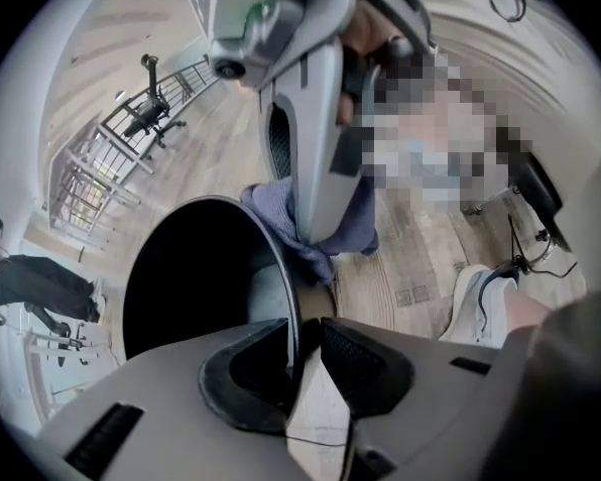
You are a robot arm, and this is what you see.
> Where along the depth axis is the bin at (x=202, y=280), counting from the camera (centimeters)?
~17.6 cm
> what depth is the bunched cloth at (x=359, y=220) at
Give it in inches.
~4.5 in
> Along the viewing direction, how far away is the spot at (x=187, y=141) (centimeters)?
~96.9 cm
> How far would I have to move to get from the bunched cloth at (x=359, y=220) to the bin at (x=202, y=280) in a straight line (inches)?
~7.8 in
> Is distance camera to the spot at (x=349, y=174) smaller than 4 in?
yes
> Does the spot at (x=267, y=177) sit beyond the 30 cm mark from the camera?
yes
